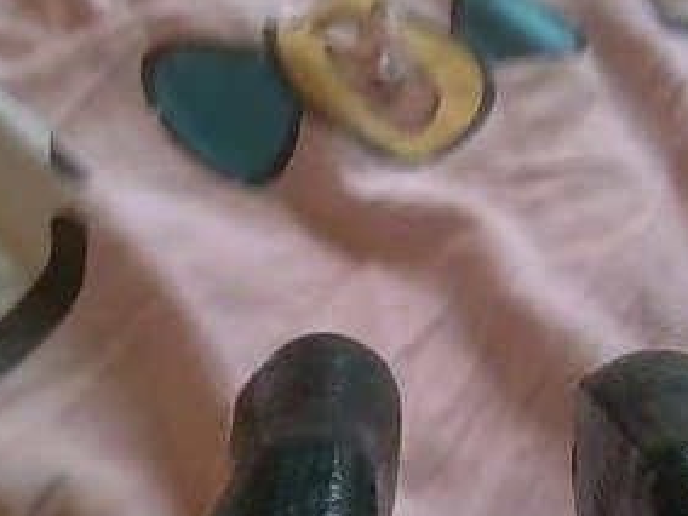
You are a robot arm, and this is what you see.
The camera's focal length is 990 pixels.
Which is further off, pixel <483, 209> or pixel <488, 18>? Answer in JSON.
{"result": "pixel <488, 18>"}

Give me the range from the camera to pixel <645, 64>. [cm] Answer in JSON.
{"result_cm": 32.1}

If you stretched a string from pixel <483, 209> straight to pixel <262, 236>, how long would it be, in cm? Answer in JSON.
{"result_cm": 6.2}

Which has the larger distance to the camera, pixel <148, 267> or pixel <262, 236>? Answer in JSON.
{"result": "pixel <262, 236>"}

